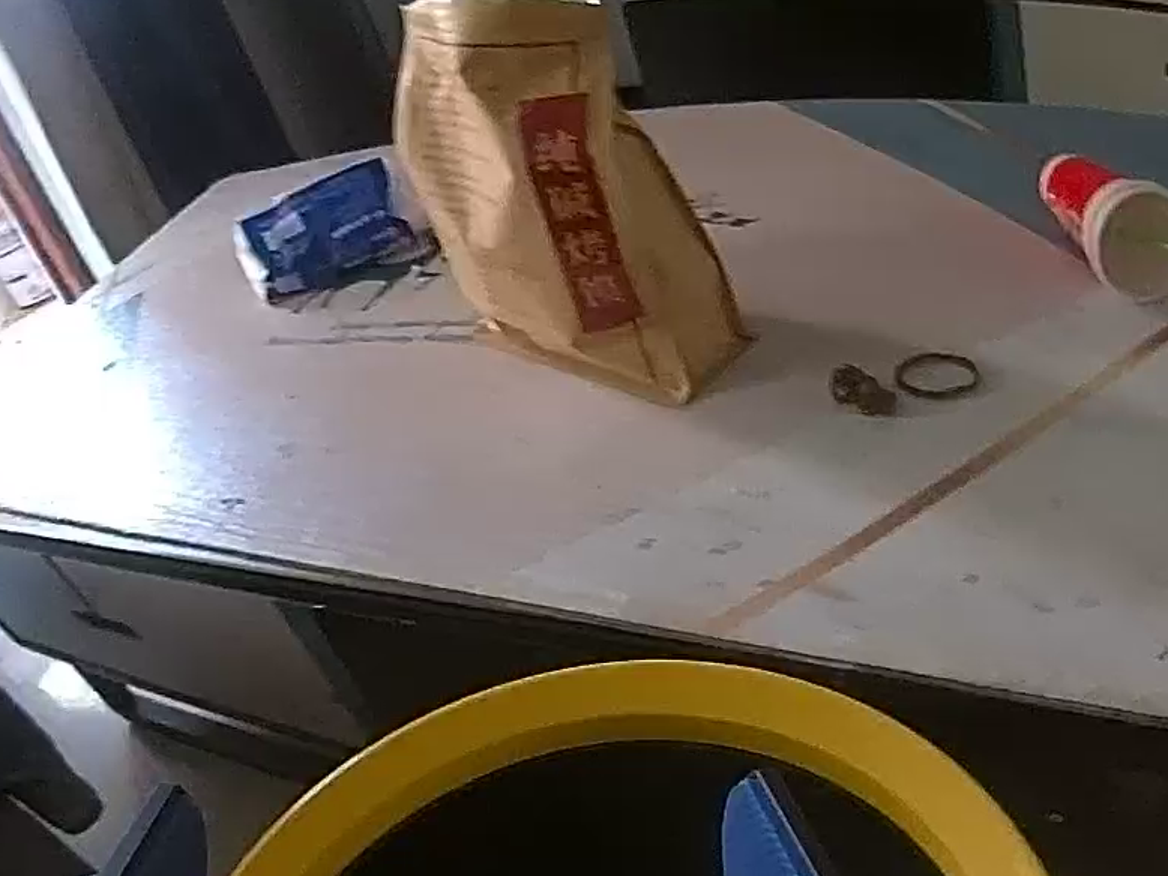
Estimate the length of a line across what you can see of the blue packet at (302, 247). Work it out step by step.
Real size ≈ 14.7 cm
Edges: (247, 272), (392, 208)
Size in pixels = √((392 - 247)² + (272 - 208)²) = 158 px
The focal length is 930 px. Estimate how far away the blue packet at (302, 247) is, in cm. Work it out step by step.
Distance from the camera = focal length × real size / size in pixels = 930 × 14.7 / 158 = 86.5 cm
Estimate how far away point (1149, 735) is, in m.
0.301
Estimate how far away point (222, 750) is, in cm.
103.8
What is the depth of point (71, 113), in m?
1.420
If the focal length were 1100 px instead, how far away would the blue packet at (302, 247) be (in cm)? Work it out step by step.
Distance from the camera = focal length × real size / size in pixels = 1100 × 14.7 / 158 = 102.3 cm
